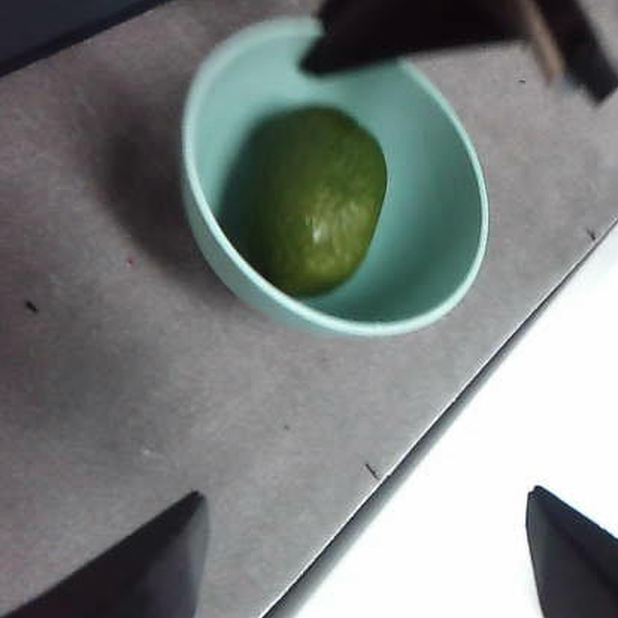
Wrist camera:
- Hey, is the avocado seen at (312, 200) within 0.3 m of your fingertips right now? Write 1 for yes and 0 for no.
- 1
